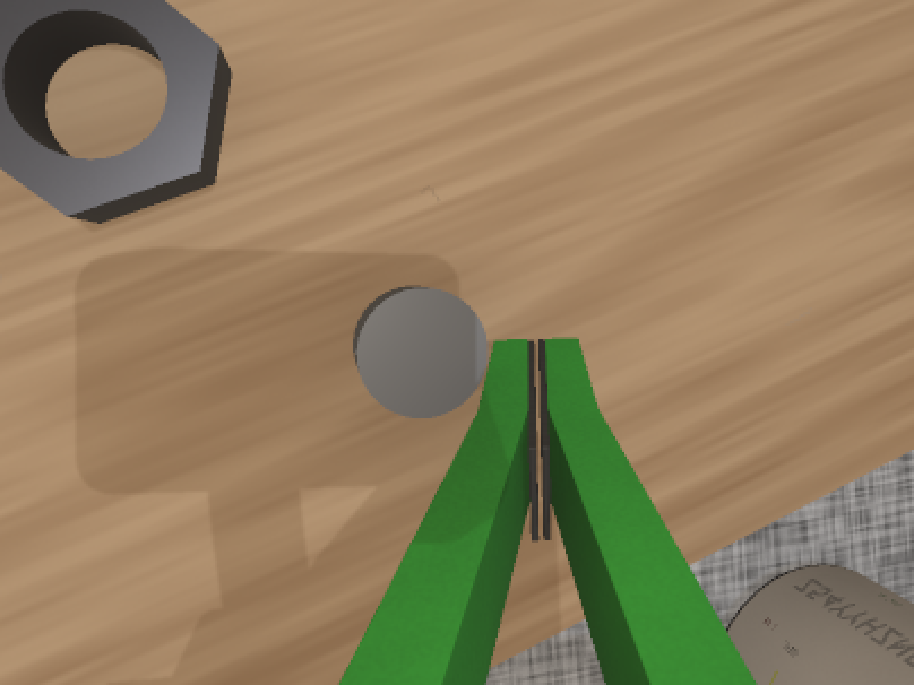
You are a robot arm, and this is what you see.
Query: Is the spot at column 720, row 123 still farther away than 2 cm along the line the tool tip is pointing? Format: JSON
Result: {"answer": true}
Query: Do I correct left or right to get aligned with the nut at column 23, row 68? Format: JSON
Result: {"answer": "left"}
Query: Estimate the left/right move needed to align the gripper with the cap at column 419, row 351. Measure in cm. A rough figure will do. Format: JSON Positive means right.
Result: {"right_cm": -2}
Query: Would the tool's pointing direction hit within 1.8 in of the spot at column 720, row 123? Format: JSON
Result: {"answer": false}
